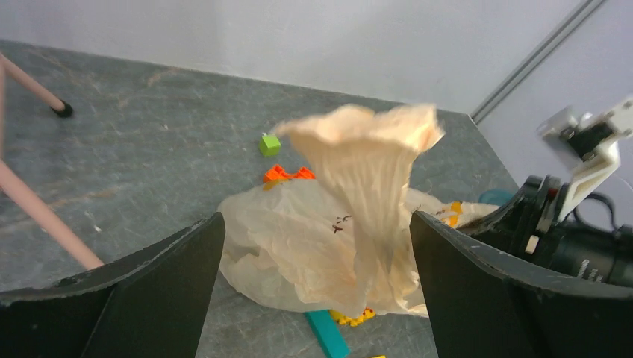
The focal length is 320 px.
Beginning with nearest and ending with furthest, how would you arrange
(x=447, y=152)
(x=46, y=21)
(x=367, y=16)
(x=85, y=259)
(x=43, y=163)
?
(x=85, y=259), (x=43, y=163), (x=46, y=21), (x=367, y=16), (x=447, y=152)

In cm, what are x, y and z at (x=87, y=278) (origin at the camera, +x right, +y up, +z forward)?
(-5.7, -2.4, 7.8)

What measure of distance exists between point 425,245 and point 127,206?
0.393 meters

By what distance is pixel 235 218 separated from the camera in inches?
12.74

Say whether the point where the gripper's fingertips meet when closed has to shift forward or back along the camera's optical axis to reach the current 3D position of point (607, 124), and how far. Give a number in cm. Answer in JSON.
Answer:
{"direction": "forward", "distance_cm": 4.5}

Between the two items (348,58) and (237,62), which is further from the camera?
(348,58)

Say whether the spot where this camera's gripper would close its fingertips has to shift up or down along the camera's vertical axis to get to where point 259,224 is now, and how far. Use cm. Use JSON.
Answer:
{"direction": "down", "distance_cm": 2.2}

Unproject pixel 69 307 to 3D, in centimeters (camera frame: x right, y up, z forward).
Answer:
(-4.5, -2.3, 5.7)

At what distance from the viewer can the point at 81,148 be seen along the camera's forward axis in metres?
0.423

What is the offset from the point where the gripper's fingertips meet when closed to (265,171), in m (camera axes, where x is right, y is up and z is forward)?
(-0.089, 0.033, 0.370)

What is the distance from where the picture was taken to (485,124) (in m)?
0.931

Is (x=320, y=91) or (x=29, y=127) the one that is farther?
(x=320, y=91)

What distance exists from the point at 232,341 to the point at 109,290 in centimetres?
33.4

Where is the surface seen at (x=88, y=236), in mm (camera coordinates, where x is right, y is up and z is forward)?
(-265, -64, 364)

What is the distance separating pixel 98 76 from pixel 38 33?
9.8 cm

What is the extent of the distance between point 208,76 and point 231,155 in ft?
0.621

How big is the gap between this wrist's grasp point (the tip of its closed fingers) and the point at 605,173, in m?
0.194

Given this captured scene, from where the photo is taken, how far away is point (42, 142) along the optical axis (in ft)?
1.332

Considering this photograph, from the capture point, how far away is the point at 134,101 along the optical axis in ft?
1.646

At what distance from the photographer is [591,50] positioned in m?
0.702

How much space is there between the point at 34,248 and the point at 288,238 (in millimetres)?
284

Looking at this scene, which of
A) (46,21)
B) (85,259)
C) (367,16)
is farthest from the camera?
(367,16)

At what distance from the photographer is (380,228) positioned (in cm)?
14.1

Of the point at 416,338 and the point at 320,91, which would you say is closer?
the point at 416,338

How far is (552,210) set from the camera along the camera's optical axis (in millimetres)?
225

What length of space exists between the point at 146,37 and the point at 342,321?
0.536 m

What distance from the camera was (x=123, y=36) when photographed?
1.696 feet
